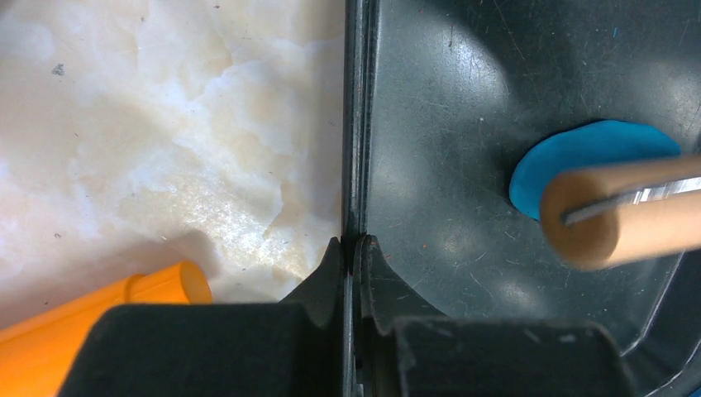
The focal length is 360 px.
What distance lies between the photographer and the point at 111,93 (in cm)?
12.5

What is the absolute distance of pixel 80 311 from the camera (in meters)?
0.134

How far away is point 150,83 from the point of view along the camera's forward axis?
0.414 ft

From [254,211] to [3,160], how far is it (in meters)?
0.088

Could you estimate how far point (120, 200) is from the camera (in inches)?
5.51

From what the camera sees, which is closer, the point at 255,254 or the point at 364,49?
the point at 364,49

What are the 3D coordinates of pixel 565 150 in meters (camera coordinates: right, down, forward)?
(0.095, -0.022, 0.162)

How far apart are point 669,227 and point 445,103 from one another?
9.4 cm

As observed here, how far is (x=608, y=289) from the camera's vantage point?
21.9 cm

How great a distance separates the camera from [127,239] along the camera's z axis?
147mm

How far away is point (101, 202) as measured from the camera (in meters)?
0.139

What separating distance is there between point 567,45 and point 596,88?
27mm

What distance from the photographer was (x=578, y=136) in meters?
0.163

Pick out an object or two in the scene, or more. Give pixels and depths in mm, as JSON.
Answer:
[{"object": "dough", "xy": [579, 153], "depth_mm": 161}]

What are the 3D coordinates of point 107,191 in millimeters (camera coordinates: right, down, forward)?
(-97, -3, 138)

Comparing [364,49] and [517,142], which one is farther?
[517,142]

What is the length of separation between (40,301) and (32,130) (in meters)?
0.075

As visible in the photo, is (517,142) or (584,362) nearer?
(584,362)
